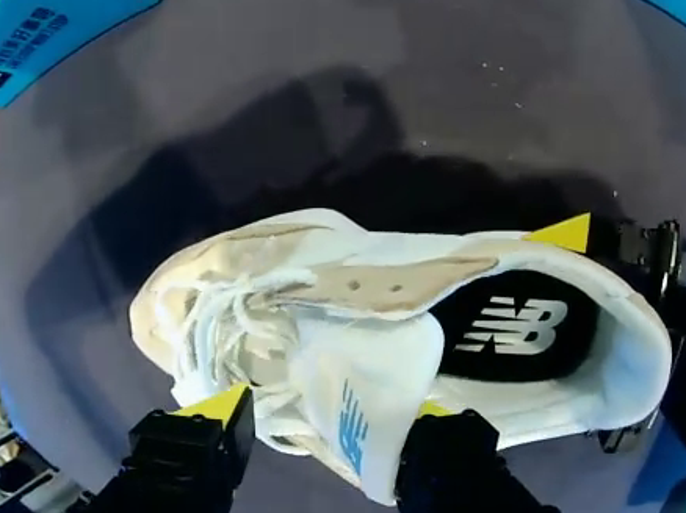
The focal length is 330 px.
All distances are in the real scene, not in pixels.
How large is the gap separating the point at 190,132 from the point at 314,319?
0.185m

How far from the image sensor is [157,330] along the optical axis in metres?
0.162

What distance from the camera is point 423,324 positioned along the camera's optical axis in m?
0.085

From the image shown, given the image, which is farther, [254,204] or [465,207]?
[254,204]

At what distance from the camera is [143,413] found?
0.842ft

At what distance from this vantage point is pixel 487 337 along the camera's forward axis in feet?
0.504

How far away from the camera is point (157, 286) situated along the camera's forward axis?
164 mm

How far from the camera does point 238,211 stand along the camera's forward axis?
211 mm

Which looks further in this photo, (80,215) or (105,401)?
(105,401)

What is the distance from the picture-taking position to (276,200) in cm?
20.6

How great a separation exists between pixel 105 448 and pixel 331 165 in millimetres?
425

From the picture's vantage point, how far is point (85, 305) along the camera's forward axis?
0.254 m

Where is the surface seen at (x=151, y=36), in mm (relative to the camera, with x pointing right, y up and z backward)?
(-162, 195, -206)

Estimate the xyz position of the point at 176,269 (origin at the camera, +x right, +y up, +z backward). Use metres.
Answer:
(-0.090, -0.007, -0.163)

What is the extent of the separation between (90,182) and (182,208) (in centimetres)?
12.1

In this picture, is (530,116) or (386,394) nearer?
(386,394)

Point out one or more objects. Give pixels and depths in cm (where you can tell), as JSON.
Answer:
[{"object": "white tongue", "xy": [357, 402]}, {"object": "laces", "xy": [232, 332]}, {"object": "black insole", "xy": [522, 332], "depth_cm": 14.8}]

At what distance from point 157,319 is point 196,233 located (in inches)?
3.09
